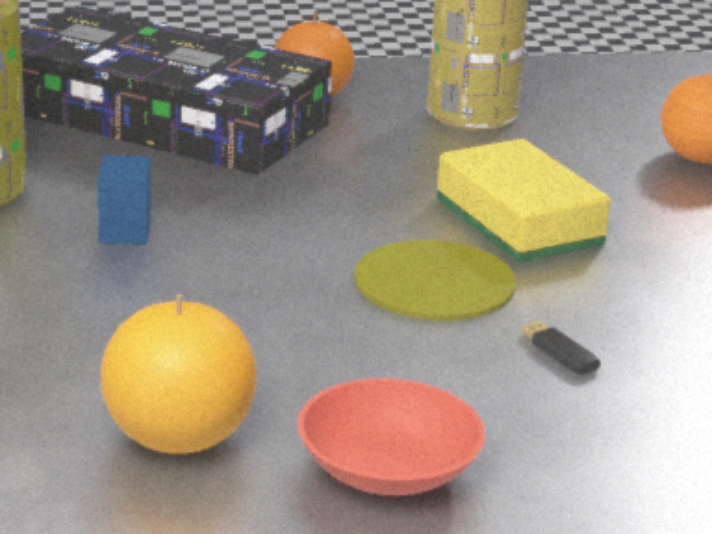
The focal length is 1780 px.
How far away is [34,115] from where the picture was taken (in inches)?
49.95

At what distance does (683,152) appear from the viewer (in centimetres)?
123.8

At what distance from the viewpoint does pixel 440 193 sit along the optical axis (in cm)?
117.4

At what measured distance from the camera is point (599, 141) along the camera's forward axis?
1.28 meters

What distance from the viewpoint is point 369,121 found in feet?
4.24

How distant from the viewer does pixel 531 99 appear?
1344 mm

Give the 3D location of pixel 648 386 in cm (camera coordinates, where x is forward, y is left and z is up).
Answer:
(98.0, -15.8, -6.5)

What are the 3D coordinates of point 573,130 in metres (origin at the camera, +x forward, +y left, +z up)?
(1.293, -0.156, 0.098)

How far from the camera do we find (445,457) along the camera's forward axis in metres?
0.90

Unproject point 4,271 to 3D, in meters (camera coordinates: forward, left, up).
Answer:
(1.061, 0.212, -0.003)

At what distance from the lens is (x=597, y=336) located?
40.40 inches

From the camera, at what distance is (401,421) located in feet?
3.02
